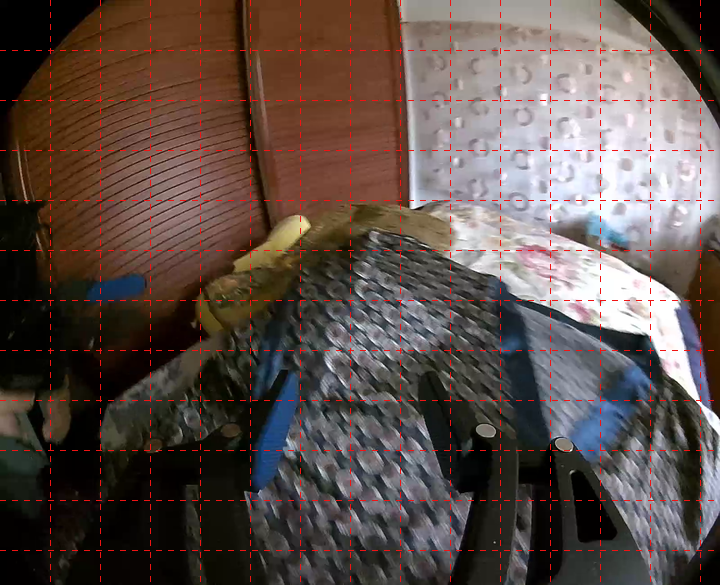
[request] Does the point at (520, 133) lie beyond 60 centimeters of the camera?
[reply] Yes
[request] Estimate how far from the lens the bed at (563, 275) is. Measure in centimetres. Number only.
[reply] 77.6
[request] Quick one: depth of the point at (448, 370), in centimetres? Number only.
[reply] 22.9
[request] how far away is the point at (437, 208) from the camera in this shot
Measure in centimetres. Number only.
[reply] 120.8
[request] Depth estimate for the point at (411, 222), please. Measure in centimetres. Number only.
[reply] 36.3
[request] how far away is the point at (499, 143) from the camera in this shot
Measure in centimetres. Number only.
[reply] 148.0
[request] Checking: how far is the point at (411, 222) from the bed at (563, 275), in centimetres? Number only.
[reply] 76.3
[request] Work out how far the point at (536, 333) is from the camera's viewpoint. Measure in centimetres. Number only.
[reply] 25.6
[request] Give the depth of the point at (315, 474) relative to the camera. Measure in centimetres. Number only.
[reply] 17.1
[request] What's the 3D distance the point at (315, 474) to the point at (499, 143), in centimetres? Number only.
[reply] 205.0
